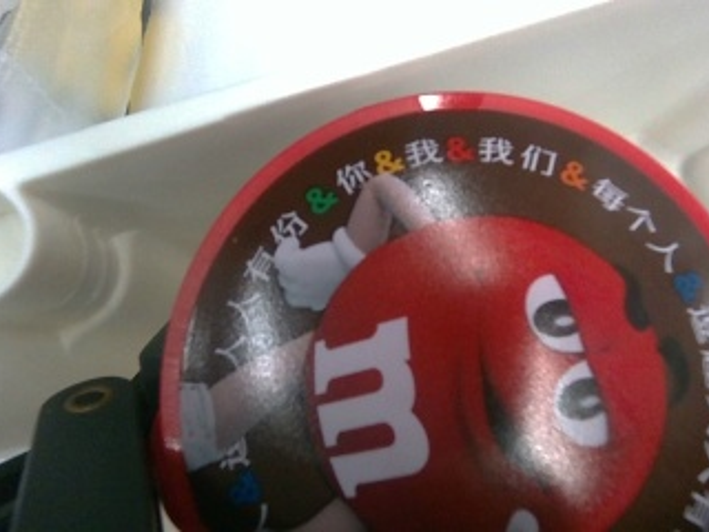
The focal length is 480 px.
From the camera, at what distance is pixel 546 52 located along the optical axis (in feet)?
0.265

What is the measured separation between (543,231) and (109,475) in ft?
0.149

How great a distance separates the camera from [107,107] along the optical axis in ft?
0.414

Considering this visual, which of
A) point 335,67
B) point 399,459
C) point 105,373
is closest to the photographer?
point 399,459

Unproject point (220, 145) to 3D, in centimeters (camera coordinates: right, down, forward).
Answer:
(-2.0, -1.8, 7.3)

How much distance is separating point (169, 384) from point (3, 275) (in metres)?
0.036

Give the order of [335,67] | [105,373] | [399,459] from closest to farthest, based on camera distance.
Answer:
[399,459], [335,67], [105,373]

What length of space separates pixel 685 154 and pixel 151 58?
174mm

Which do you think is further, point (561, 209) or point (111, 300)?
point (111, 300)

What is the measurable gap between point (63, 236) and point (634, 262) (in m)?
0.074

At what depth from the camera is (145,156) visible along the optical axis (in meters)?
0.069

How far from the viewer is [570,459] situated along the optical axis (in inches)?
1.61

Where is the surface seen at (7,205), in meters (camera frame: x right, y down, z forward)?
(-0.046, -0.008, 0.066)

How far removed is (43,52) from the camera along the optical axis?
0.345ft

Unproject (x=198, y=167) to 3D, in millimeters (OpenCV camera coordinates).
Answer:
(-24, -15, 77)

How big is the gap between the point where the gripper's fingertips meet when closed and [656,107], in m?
0.088

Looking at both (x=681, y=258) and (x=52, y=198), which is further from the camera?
(x=52, y=198)

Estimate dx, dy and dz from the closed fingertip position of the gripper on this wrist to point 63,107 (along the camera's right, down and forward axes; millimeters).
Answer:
(-81, -42, 0)

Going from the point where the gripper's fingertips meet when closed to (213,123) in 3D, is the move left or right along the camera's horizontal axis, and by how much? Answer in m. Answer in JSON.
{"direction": "left", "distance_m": 0.035}

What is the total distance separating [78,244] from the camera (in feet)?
0.247

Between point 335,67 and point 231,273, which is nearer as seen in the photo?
point 231,273

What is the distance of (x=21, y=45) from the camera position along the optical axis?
10.1cm

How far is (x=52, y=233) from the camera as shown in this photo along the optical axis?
0.069 m

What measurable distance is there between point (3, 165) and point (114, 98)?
0.071 m

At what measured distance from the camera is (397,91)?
76 millimetres

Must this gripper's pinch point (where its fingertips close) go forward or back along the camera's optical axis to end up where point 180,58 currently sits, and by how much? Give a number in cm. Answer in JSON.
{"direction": "forward", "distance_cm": 4.6}
